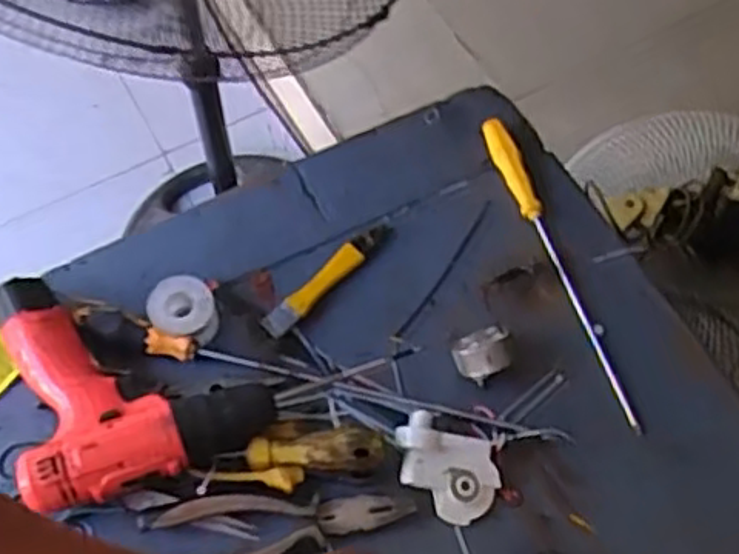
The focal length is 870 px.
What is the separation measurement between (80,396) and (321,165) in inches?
12.21

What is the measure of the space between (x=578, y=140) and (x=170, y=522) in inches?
38.84

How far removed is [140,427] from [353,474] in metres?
0.16

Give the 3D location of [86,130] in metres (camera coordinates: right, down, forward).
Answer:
(-0.521, -0.272, 1.584)

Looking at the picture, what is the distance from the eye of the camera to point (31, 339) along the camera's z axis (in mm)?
649

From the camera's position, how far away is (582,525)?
0.67 m

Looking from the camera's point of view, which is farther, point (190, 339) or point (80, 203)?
point (80, 203)

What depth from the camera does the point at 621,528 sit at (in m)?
0.67

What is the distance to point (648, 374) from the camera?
0.72 metres

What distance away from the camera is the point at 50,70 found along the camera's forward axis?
5.026 feet

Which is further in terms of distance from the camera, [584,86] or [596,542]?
[584,86]

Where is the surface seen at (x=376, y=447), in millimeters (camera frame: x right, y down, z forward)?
(5, 123, 631)

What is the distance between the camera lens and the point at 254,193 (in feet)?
2.59

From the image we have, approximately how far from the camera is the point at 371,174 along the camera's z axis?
2.637 ft

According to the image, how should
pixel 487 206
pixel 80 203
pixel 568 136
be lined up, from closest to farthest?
pixel 487 206 → pixel 568 136 → pixel 80 203

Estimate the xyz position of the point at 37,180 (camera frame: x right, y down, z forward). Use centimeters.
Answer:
(-60.4, -17.5, 155.9)

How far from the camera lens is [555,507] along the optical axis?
2.196 ft

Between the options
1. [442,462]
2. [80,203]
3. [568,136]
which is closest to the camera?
[442,462]

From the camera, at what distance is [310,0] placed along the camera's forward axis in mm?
836

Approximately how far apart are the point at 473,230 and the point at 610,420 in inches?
7.71

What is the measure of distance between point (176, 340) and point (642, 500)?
384 millimetres

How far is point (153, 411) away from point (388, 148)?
33.7 centimetres
